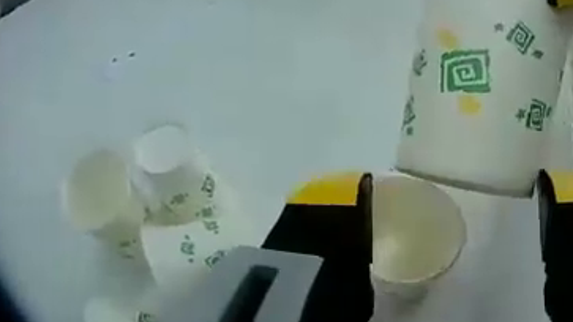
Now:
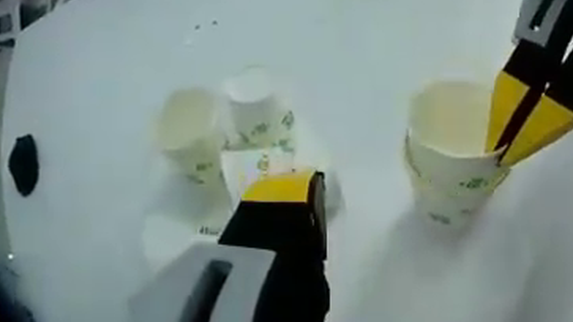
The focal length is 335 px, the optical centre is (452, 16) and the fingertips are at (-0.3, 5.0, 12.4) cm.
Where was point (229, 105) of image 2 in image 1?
[143, 175]
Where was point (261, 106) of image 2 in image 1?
[175, 176]
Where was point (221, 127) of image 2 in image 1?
[139, 195]
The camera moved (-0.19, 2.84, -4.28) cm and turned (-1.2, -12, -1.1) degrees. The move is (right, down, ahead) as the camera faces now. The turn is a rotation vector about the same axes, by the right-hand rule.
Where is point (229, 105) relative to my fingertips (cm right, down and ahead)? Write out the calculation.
Same point in image 1: (143, 175)
Lens distortion: too large to triangulate
Depth ≈ 22.0 cm
Right of the camera ≈ -18.0 cm
Down from the camera ≈ 7.3 cm
From the fingertips = (right, down, depth) − fingertips = (-18.0, 7.3, 22.0) − (-0.3, 5.0, 12.4) = (-17.7, 2.3, 9.6) cm
Is that point where the fingertips would close? no
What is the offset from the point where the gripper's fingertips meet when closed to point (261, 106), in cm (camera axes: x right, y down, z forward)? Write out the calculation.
Same point in image 1: (175, 176)
Lens distortion: too large to triangulate
Depth ≈ 22.7 cm
Right of the camera ≈ -15.1 cm
Down from the camera ≈ 7.2 cm
From the fingertips = (right, down, depth) − fingertips = (-15.1, 7.2, 22.7) − (-0.3, 5.0, 12.4) = (-14.8, 2.2, 10.3) cm
Is that point where the fingertips would close? no
